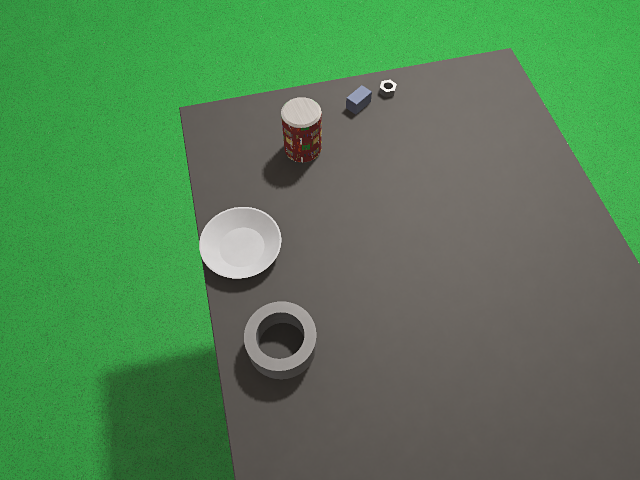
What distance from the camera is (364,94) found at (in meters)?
1.112

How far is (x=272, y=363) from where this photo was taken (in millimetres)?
819

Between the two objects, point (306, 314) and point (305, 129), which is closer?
point (306, 314)

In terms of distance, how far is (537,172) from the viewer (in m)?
1.051

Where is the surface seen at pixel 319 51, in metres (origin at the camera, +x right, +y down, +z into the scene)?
(-0.002, -0.821, 2.348)

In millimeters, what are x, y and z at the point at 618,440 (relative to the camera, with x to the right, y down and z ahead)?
(448, 301, 808)

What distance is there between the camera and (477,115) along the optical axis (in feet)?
3.685

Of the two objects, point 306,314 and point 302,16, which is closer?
point 306,314

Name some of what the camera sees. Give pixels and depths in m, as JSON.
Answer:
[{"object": "plate", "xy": [240, 242], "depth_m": 0.973}]

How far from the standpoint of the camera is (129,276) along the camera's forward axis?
1.821 meters

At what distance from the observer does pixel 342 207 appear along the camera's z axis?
1014 mm

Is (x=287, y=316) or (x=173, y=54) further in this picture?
(x=173, y=54)

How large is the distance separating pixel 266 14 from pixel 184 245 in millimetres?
1227

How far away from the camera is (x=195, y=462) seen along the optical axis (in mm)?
1534

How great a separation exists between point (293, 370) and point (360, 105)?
1.877 feet

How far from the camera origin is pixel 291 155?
3.452 ft

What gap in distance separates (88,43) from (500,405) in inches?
91.03

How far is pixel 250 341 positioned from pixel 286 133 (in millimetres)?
396
